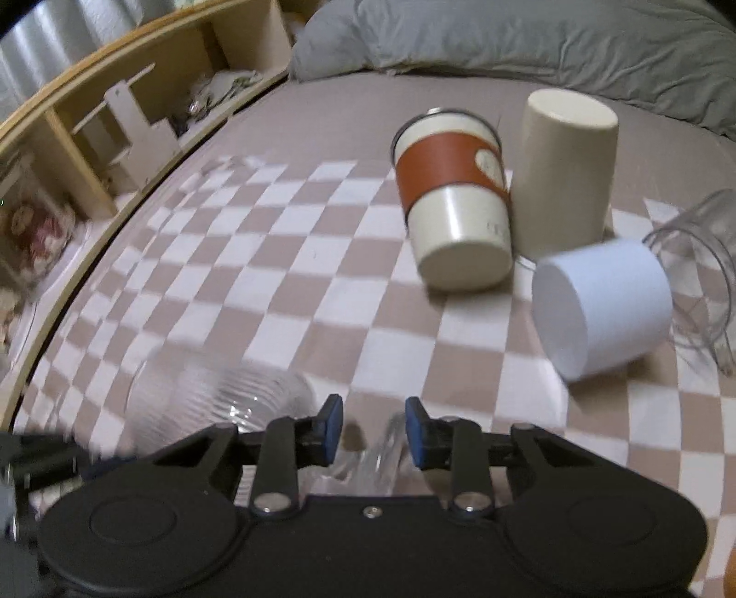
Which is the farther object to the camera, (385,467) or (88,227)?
(88,227)

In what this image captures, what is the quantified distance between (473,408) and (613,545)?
0.133 metres

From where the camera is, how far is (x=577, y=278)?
130mm

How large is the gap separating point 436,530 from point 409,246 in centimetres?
20.9

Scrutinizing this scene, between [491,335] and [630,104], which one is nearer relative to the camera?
[491,335]

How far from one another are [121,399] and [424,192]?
27.0cm

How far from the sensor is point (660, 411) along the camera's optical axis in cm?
13.9

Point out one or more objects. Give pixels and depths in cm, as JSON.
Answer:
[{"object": "rust-red sleeve", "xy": [441, 170], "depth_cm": 18.2}]

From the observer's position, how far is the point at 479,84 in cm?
57.9

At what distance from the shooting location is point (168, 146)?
1.642ft

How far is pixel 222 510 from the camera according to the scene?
50mm

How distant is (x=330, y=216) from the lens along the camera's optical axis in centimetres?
27.5

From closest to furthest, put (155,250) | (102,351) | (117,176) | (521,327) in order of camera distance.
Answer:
(521,327)
(102,351)
(155,250)
(117,176)

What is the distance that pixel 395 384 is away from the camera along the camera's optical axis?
0.607 ft

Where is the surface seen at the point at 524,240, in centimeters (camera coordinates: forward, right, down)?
(20.5, 9.7, -5.2)

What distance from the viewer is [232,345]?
221 mm

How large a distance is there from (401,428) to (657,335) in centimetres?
13.9

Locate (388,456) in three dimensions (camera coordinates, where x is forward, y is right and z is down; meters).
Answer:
(0.161, 0.006, 0.068)
